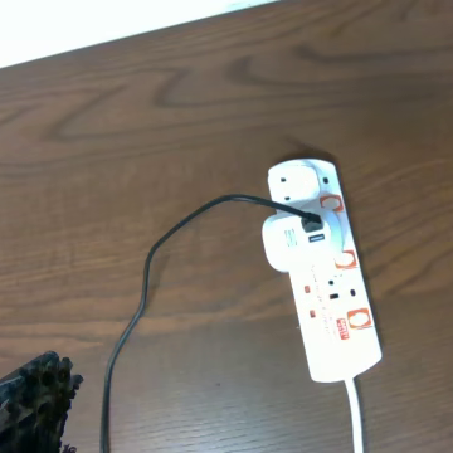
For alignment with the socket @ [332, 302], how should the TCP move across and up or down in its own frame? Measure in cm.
right by 6.7 and down by 14.5
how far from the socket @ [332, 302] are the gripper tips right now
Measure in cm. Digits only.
28.4
